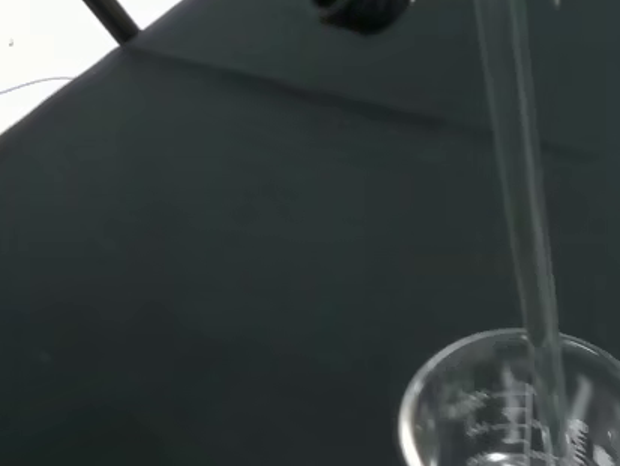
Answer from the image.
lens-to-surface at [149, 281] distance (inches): 17.6
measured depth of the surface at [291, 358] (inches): 15.7
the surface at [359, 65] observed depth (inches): 22.3
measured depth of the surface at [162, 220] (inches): 19.0
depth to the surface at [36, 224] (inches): 19.4
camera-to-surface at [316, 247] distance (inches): 17.7
